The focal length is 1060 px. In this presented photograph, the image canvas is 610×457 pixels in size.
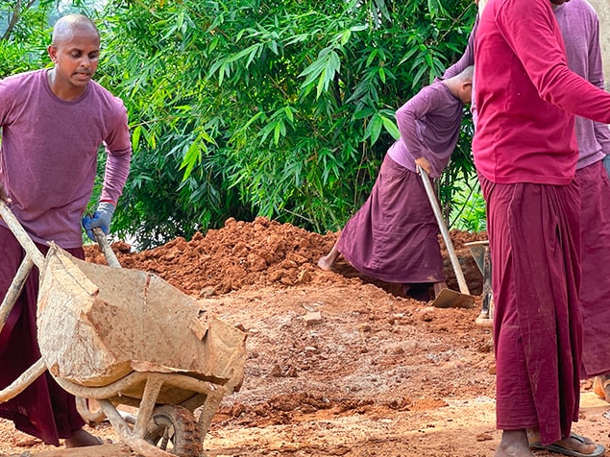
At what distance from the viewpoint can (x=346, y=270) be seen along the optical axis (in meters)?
8.17

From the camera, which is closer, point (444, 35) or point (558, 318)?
point (558, 318)

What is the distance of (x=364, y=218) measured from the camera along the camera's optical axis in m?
7.67

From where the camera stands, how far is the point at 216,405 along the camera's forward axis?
11.3 ft

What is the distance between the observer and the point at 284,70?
885 centimetres

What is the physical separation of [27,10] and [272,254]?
681 cm

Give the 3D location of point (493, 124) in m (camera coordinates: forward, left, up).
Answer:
(3.58, -0.64, 0.35)

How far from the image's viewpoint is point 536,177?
3550 millimetres

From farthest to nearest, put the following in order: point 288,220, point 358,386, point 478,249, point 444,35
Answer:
point 288,220, point 444,35, point 478,249, point 358,386

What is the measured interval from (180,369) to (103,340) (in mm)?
278

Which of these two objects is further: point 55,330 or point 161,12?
point 161,12

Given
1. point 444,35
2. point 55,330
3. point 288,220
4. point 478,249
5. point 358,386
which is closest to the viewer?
point 55,330

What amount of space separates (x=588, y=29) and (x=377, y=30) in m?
3.94

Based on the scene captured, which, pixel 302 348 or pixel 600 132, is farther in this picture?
pixel 302 348

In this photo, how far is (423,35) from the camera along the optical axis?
8.21 m

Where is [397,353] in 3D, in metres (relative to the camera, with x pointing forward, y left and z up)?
(6.10, -0.53, -0.72)

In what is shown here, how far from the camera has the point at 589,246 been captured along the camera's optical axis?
4292mm

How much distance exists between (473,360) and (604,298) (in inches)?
62.7

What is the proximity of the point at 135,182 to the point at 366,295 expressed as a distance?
4583 mm

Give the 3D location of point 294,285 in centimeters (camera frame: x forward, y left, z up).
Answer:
(771, 8, -42)

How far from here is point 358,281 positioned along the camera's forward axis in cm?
765

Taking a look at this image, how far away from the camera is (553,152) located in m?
3.57

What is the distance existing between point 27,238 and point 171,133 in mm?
6893
